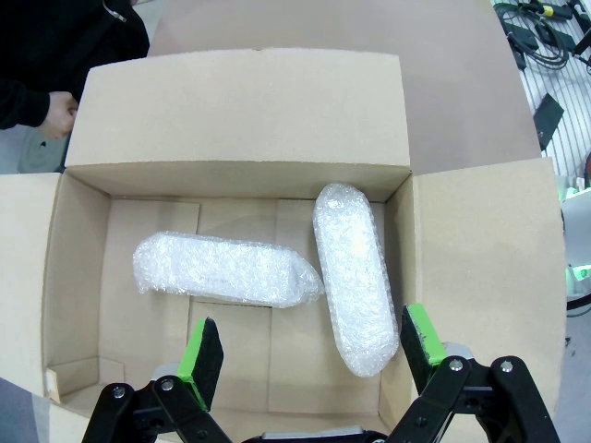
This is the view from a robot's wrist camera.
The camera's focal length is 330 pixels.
Query: what is distance of pixel (170, 333) to the camera
No need to be exact.
Result: 353 mm
Query: does pixel (254, 411) sit further than 800 mm away from the lens
Reply YES or NO.
Result: NO
Query: Between pixel (494, 30) and pixel (147, 139), which is further from where the shot was taken?
Result: pixel (494, 30)
Query: how far away is pixel (357, 101) from the camera in this shot
No need to be exact.
Result: 287 mm
Query: Measured from the camera, is pixel (123, 344) farther than pixel (534, 197)? Reply YES or NO.
Result: YES
Query: If I drew a straight line from pixel (123, 344) to pixel (494, 30), how long would it be? No need to be exact.
Result: 740 mm
Query: Judging from the image, how far is pixel (534, 197) from pixel (254, 411)? No need to be exact.
Result: 350 mm
Query: Give me the direct distance from pixel (147, 139) to pixel (357, 101). No need to be exact.
Result: 198 mm
